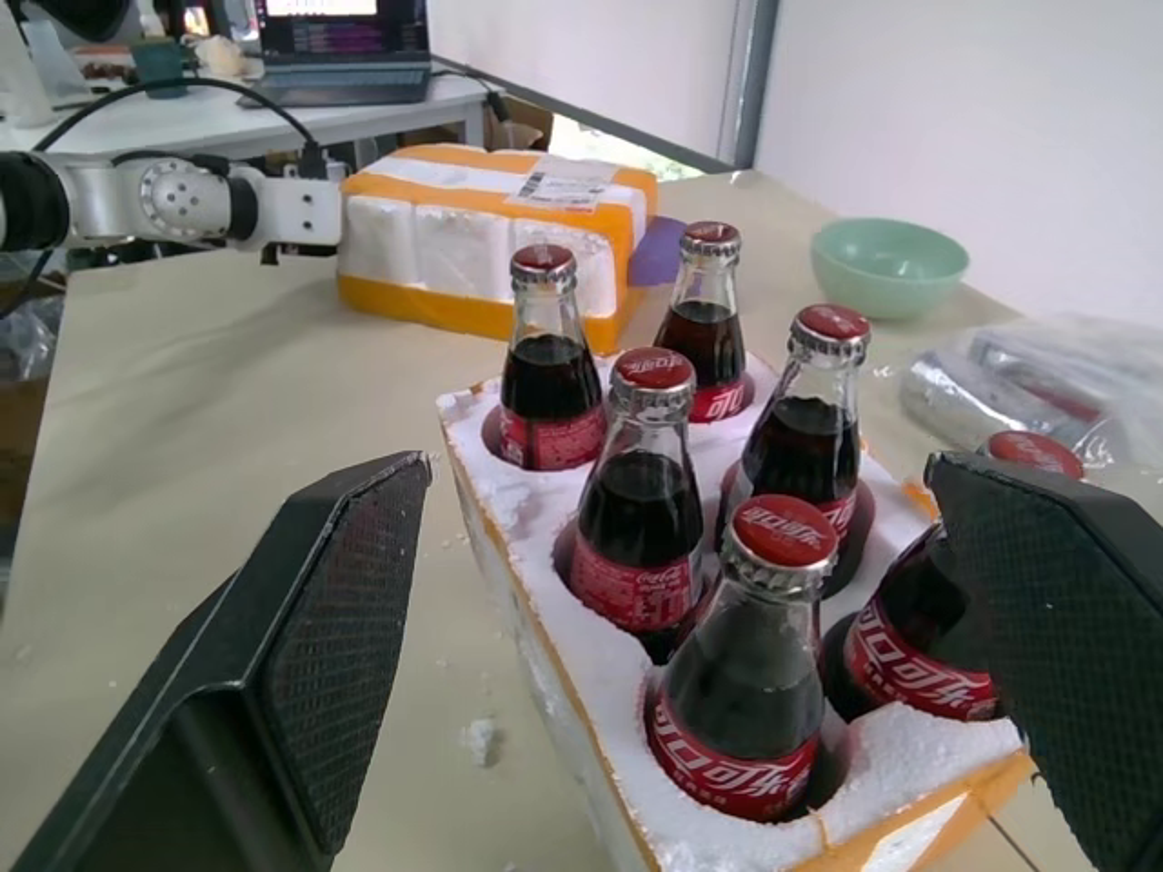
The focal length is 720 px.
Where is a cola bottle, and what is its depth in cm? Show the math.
Position in the image: (640, 513)
Opposite edges: (583, 494), (700, 511)
Size in pixels = √((700 - 583)² + (511 - 494)²) = 118 px
True size ≈ 4.2 cm
Depth = focal length × true size / size in pixels = 720 × 4.2 / 118 = 25.6 cm
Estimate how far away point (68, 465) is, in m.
0.474
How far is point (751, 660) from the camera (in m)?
0.185
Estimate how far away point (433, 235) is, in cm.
54.5
